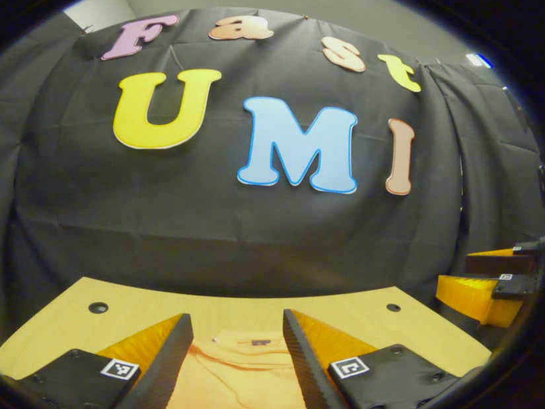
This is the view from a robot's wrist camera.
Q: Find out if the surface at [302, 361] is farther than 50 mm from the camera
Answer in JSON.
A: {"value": true}
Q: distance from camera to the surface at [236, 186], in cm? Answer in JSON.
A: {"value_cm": 61.0}
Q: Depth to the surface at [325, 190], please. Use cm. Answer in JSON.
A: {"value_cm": 65.3}
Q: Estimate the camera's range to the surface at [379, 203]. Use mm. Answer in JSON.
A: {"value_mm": 686}
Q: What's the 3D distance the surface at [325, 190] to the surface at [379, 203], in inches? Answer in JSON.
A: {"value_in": 8.7}
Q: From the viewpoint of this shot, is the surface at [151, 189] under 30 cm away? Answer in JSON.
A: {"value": false}
